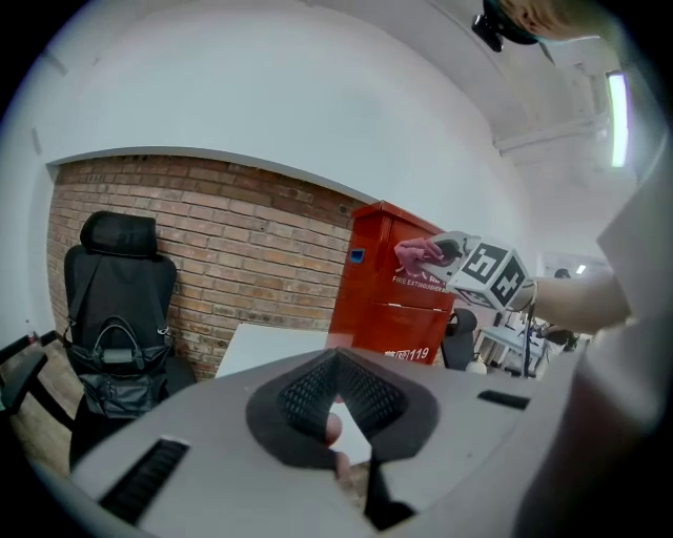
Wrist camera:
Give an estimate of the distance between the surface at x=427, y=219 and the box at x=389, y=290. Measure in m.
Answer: 0.634 m
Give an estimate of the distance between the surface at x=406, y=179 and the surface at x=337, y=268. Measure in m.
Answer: 0.570 m
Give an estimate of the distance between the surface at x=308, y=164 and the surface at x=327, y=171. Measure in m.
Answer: 0.079 m
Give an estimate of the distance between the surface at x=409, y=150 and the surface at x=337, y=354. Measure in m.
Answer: 0.970 m
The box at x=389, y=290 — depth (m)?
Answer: 0.353 m
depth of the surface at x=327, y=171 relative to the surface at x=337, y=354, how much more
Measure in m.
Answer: 0.465 m
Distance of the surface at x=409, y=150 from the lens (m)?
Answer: 0.672 m
